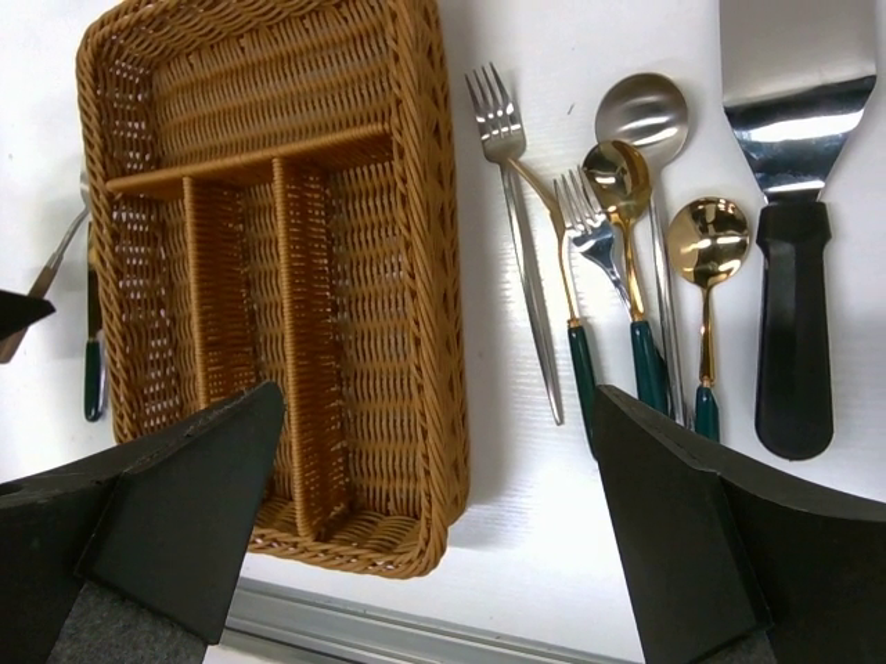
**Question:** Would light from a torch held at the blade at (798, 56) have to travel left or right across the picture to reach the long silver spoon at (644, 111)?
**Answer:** left

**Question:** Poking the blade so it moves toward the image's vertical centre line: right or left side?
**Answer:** right

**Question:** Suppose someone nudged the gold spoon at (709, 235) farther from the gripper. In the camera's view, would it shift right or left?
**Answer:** right

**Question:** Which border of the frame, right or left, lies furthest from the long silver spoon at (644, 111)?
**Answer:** left

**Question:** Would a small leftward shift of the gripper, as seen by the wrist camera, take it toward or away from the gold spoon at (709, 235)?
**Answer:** away from

